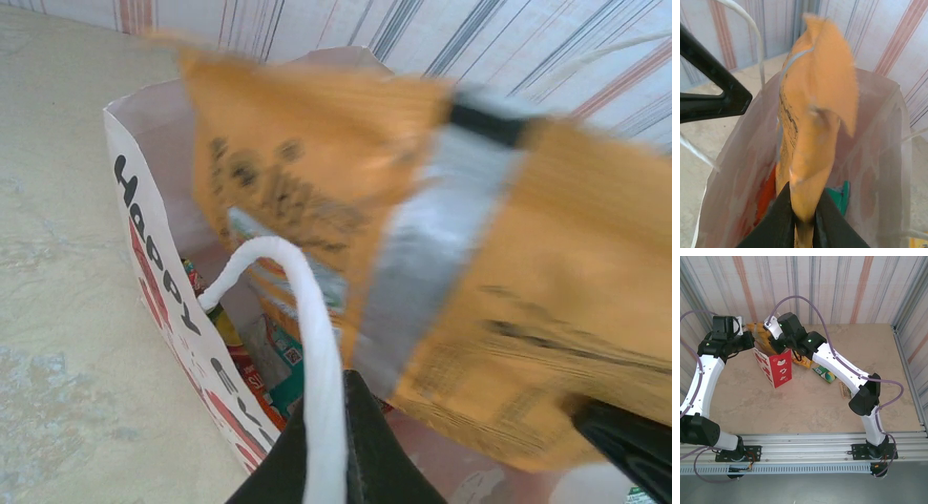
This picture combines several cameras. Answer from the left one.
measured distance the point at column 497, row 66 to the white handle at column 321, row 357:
55 cm
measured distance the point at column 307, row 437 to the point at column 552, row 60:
60 cm
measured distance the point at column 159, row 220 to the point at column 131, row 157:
2 cm
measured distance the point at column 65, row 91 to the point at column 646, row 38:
66 cm
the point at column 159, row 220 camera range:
14 cm
